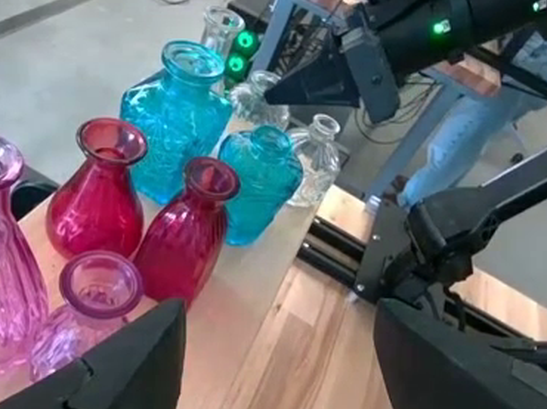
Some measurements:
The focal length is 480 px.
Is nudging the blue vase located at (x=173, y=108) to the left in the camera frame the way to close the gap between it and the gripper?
No.

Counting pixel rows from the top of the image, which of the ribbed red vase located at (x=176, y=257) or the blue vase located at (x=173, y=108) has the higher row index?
The ribbed red vase.

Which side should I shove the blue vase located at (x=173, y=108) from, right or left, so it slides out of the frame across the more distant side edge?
Left.

